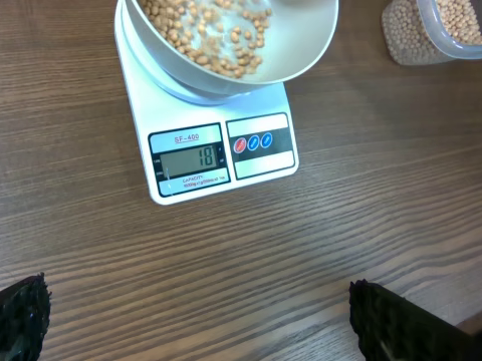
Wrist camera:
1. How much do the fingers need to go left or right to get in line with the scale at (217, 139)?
0.9 centimeters to the right.
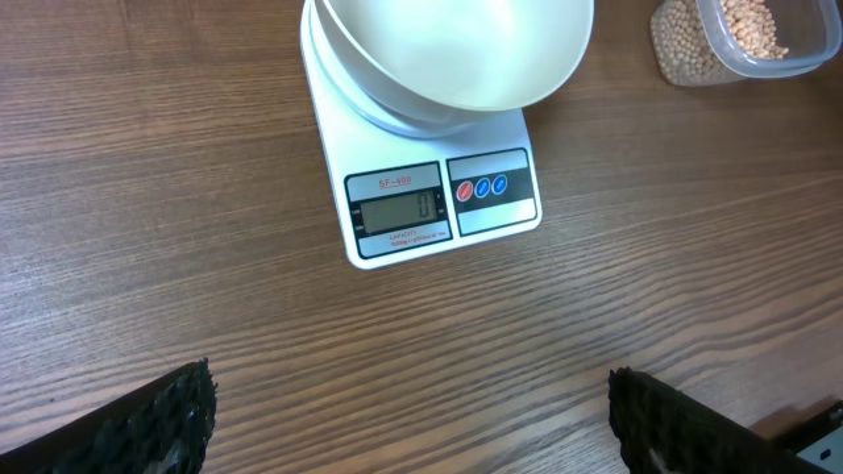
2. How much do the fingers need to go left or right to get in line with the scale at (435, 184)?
0.9 centimeters to the right.
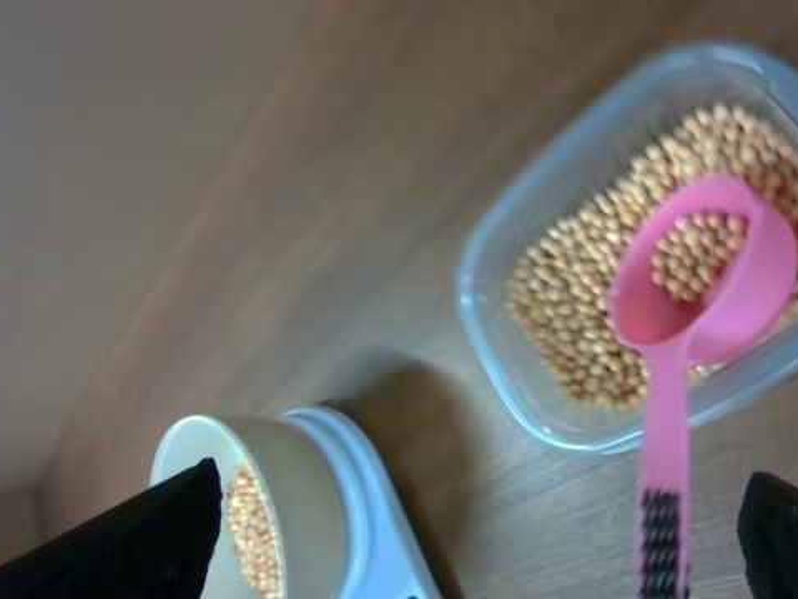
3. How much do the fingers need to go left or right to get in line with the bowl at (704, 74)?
7.9 centimeters to the right.
